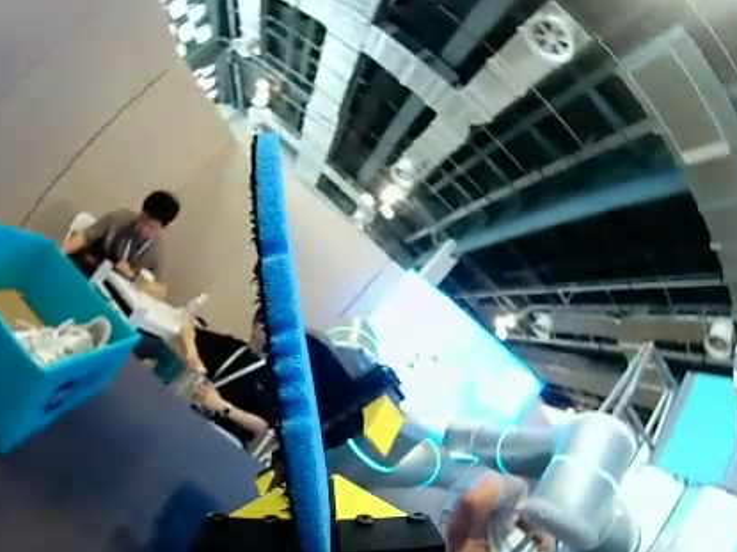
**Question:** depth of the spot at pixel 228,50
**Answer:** I'd say 5.796 m.

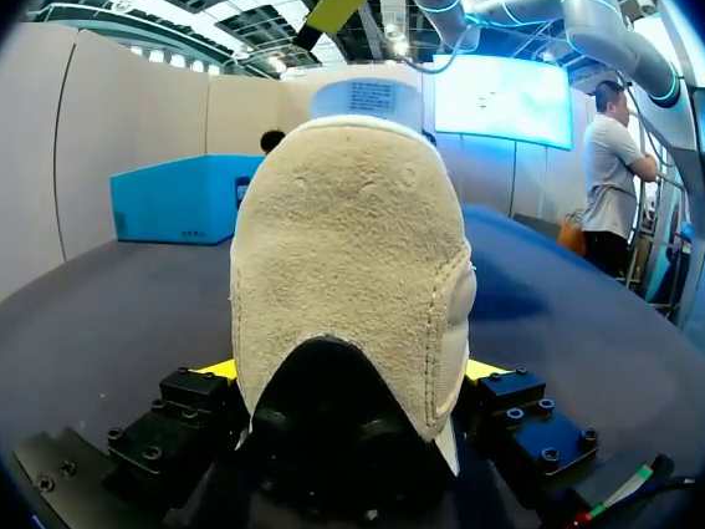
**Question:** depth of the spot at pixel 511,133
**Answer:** I'd say 1.432 m.

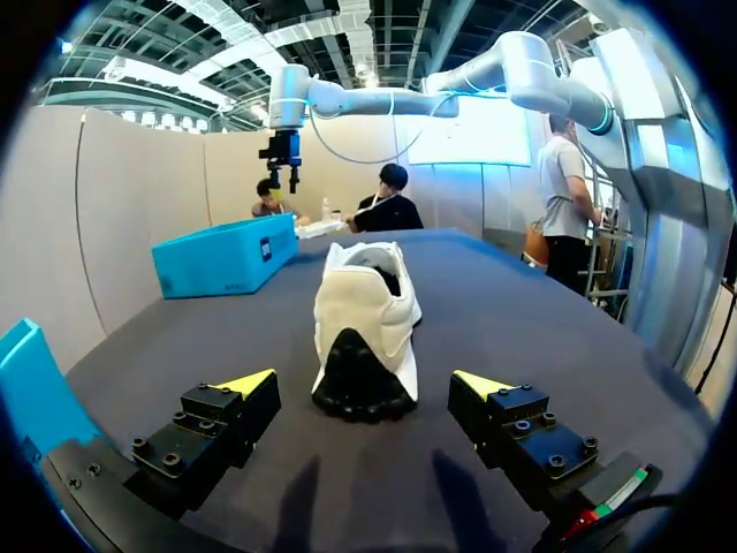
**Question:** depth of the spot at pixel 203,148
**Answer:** I'd say 1.783 m.

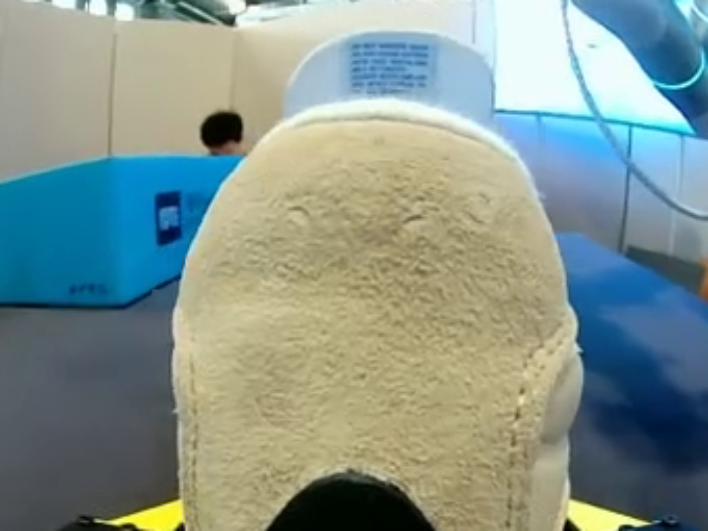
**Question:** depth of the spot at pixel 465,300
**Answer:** I'd say 0.060 m.

